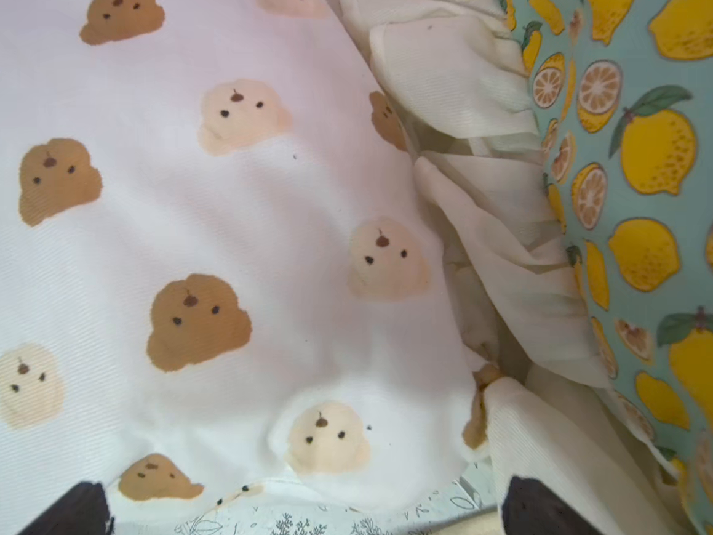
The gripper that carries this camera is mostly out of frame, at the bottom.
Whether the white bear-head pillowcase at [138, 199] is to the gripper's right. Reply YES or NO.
NO.
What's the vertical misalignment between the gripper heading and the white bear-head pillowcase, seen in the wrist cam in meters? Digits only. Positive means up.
0.038
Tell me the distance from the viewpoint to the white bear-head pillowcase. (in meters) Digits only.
0.171
